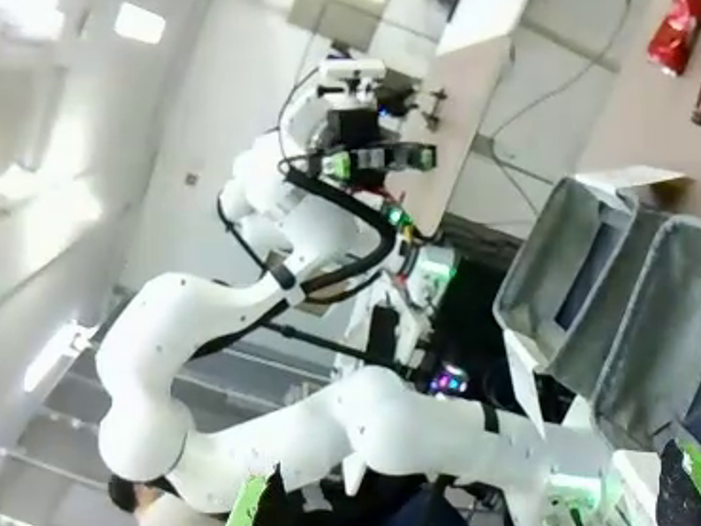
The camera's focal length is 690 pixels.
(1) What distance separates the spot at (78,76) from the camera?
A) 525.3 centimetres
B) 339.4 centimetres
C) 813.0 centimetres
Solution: B
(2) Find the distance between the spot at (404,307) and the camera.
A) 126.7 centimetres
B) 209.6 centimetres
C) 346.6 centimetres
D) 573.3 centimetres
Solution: B
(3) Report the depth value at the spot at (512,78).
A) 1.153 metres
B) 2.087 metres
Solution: B
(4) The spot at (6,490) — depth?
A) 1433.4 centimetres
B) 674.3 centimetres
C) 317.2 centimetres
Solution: C
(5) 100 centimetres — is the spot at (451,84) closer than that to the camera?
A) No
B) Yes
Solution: A
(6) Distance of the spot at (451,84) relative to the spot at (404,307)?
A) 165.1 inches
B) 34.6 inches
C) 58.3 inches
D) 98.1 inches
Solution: B
